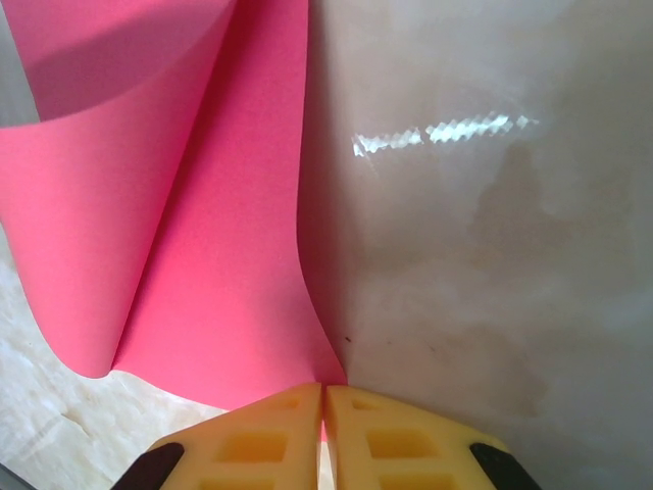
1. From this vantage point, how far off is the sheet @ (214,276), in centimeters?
That's 9.3 centimeters.
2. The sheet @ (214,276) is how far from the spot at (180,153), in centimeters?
It's about 2.8 centimeters.
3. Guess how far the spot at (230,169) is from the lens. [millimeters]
About 80 millimeters.
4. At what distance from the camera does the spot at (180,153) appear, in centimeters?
Roughly 8.1 centimeters.
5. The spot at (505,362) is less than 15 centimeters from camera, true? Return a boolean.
True
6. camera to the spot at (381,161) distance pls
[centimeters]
6.6 centimeters from the camera.
